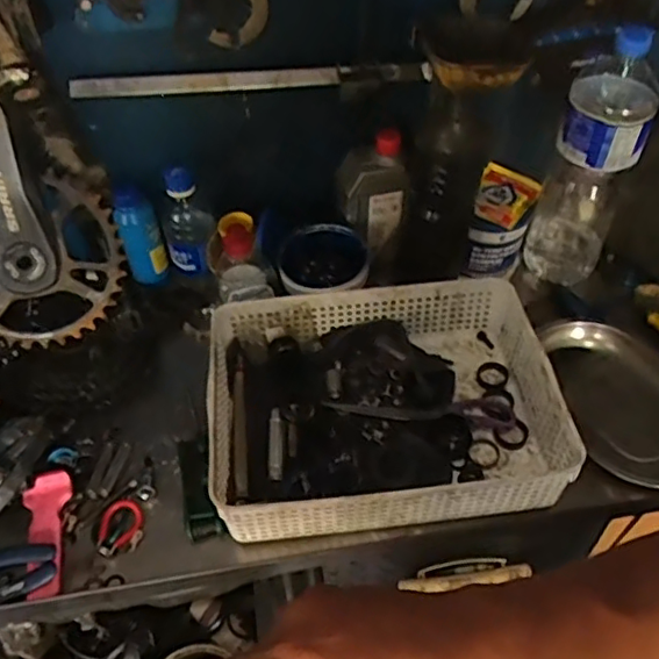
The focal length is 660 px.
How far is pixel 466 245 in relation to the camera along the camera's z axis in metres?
0.806

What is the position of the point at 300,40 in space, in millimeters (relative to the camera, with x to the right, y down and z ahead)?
(-32, -320, 725)

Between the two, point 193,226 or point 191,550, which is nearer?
point 191,550

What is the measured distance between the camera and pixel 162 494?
0.654 meters

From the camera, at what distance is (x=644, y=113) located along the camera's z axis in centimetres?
65.5

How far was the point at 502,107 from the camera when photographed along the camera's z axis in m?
0.768

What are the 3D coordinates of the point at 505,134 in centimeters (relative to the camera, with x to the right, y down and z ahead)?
(21.1, -23.5, 79.3)

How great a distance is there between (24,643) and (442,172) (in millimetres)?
614

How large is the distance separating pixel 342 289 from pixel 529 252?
0.929ft

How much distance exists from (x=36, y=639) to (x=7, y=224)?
41.5 centimetres

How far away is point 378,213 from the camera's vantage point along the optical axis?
0.786 meters

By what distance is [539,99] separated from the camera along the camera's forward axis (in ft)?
2.486

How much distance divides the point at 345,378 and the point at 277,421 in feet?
0.314

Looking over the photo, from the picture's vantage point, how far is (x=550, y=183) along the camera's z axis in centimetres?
75.8

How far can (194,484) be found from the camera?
2.098 feet

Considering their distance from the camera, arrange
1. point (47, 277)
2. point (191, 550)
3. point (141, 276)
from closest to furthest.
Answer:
point (47, 277) → point (191, 550) → point (141, 276)

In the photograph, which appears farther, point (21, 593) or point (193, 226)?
point (193, 226)

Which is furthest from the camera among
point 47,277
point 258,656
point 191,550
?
point 191,550

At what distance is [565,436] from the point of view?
0.606m

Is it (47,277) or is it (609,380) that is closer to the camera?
(47,277)

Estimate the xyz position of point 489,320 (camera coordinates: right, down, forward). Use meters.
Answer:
(0.188, -0.011, 0.776)

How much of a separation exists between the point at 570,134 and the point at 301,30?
307 mm

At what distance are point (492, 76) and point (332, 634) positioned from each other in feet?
1.579
